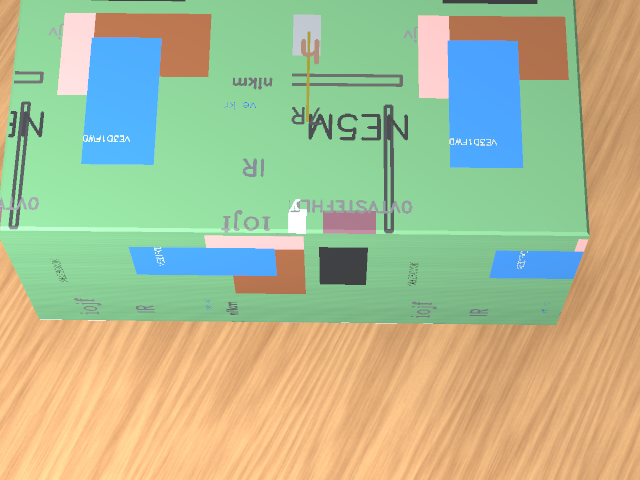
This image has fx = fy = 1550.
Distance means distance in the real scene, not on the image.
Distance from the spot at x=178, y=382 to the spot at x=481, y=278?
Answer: Best guess: 9.8 cm.
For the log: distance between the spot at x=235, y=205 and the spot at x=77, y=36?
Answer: Around 7.0 cm, point to point.
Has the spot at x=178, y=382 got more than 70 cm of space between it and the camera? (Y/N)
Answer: N
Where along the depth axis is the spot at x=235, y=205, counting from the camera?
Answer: That's 41.3 cm.
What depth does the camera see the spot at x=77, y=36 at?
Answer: Looks like 43.5 cm.
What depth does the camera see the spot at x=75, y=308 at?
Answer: Its depth is about 46.4 cm.
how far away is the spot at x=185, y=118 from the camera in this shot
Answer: 42.4 cm.
